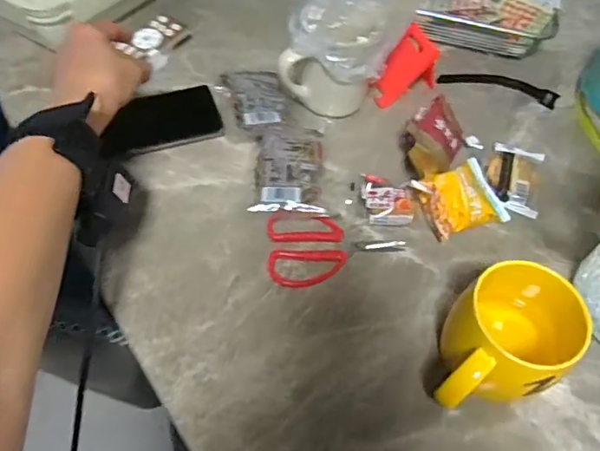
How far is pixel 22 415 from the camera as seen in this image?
249 millimetres

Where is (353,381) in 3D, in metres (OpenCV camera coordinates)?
(0.042, 0.121, 0.395)

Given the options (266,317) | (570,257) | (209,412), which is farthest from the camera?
(570,257)

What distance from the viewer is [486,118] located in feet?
1.879

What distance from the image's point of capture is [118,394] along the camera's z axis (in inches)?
20.09

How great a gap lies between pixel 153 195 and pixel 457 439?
330mm

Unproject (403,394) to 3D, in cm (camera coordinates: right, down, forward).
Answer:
(8.0, 13.1, 39.3)

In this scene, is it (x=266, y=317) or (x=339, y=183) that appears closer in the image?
(x=266, y=317)

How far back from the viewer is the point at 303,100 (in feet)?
1.752

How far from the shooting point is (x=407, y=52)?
55.4 centimetres

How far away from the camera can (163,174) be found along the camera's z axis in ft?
1.612

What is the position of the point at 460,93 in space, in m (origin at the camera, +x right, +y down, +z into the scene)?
(0.191, -0.157, 0.601)

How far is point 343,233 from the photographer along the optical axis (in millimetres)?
468

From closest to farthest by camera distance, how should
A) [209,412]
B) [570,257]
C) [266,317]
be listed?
[209,412]
[266,317]
[570,257]

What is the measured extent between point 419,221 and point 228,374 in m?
0.222

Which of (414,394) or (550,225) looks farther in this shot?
(550,225)

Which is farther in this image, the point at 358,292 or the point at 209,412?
the point at 358,292

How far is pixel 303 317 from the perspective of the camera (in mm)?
423

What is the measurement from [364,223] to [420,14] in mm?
313

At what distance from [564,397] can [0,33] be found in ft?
2.358

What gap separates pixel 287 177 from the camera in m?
0.477

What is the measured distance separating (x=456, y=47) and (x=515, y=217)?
0.263 metres

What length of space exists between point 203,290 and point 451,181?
0.793ft
